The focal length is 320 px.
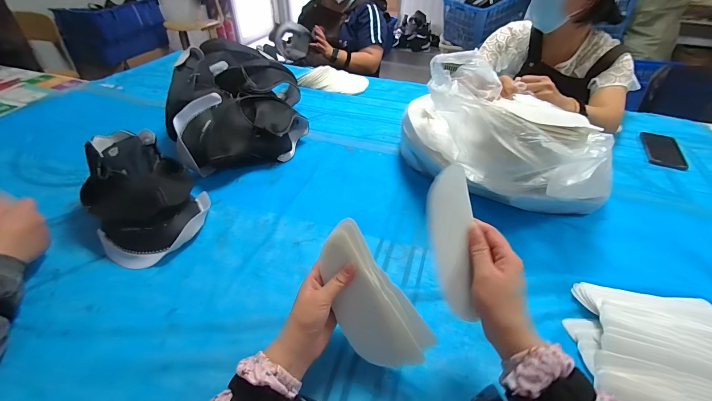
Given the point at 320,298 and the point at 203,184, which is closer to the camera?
the point at 320,298

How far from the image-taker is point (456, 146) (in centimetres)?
56.5

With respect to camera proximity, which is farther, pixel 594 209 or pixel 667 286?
pixel 594 209

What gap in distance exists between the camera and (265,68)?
2.840 feet

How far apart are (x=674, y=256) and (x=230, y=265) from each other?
76.8cm

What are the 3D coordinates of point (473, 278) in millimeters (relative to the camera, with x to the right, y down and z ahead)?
(125, 83, 337)

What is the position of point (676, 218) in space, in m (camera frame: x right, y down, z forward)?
(0.638, 0.035, 0.632)

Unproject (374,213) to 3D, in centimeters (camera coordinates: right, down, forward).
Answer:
(3.7, 2.6, 61.8)

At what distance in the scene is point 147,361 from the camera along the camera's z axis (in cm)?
41.2

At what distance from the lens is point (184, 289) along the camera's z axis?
488 mm

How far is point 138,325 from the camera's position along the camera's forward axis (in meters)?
0.45

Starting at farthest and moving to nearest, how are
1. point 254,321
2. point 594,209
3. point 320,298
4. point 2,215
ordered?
point 594,209 → point 2,215 → point 254,321 → point 320,298

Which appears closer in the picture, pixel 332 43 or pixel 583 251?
pixel 583 251

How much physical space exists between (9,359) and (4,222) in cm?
21.2

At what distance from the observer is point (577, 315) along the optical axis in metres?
0.46

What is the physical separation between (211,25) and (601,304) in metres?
2.86

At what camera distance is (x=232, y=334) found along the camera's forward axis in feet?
1.43

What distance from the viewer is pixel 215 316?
455mm

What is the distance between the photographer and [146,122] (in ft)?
3.06

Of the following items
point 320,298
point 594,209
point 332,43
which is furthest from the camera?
point 332,43

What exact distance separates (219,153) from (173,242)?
217mm

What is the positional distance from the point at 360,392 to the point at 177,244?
37.5 centimetres

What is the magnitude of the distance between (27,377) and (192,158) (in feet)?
1.36
